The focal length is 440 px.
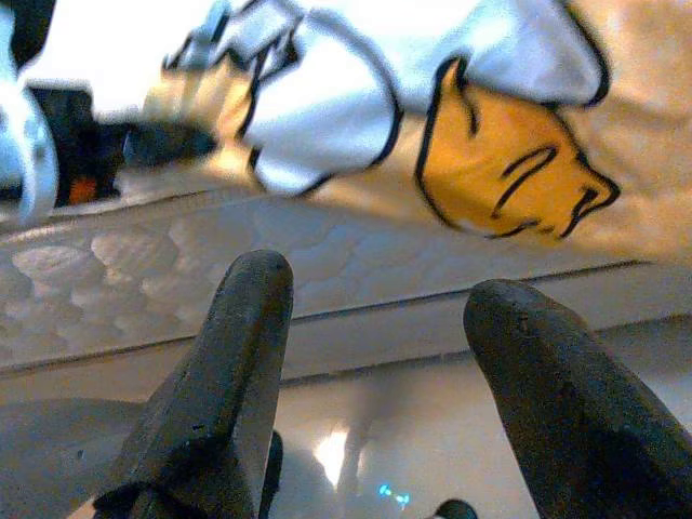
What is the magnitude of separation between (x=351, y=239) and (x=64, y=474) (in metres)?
0.26

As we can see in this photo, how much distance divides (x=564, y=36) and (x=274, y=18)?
16.0 cm

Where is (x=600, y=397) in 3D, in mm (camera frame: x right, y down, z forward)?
(36, 20, 62)

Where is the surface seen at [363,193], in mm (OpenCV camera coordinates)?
(13, -45, 301)

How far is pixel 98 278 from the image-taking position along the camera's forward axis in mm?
384

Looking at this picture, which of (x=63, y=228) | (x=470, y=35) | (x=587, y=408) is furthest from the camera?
(x=63, y=228)

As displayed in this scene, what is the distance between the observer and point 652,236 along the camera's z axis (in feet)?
1.01

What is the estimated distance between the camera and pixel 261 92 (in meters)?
0.26

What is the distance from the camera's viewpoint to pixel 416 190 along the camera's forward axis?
0.29m

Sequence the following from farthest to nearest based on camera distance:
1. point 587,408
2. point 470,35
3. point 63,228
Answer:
point 63,228 → point 470,35 → point 587,408

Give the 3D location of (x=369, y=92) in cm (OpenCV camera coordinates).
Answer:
(1.4, -9.6, 25.4)

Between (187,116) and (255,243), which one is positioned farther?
(255,243)

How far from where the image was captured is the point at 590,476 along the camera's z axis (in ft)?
0.20

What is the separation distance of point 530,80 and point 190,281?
312 mm

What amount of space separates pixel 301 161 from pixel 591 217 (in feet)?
0.70

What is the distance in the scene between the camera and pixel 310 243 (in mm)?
370

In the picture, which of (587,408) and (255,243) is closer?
(587,408)

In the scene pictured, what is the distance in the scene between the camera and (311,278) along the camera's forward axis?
420 mm

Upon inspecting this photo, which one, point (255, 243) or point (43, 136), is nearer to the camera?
point (43, 136)

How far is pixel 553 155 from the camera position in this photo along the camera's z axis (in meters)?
0.28

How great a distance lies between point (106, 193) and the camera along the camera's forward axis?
0.953 feet

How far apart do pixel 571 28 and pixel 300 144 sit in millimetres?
164

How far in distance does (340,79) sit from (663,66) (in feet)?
0.57
